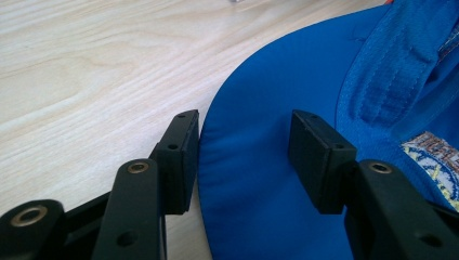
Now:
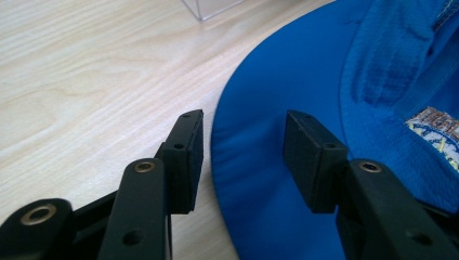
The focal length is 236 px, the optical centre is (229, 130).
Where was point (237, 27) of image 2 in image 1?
[270, 12]
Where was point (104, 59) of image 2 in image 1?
[133, 31]
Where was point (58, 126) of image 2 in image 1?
[85, 95]
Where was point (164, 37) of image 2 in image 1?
[195, 15]
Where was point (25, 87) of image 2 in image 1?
[48, 52]
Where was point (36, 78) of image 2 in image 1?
[60, 44]
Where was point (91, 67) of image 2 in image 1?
[119, 38]
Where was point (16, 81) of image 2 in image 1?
[39, 46]
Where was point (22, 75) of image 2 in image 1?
[45, 39]
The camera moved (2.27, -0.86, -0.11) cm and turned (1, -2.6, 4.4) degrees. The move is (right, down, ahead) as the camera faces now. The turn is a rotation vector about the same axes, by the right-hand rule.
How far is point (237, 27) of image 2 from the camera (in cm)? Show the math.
Same point in image 1: (270, 12)
Lens distortion: small
Without the rotation = (270, 12) rotated by (-1, 2.6, -4.4) degrees = (272, 13)
Parallax in x = 272 - 237 = 35 px
Pixels from centre = 272 - 229 = 43 px
Depth = (focal length * move right - pixels from centre * move ahead) / parallax = (236 * 2.27 - 43 * (-0.11)) / 35 = (535.72 - (-4.73)) / 35 = 540.45 / 35 = 15.4 cm
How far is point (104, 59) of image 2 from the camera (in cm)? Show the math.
Same point in image 1: (133, 31)
Lens distortion: small
Without the rotation = (133, 31) rotated by (-1, 2.6, -4.4) degrees = (139, 45)
Parallax in x = 139 - 104 = 35 px
Pixels from centre = 139 - 229 = -90 px
Depth = (focal length * move right - pixels from centre * move ahead) / parallax = (236 * 2.27 - (-90) * (-0.11)) / 35 = (535.72 - 9.9) / 35 = 525.82 / 35 = 15.0 cm
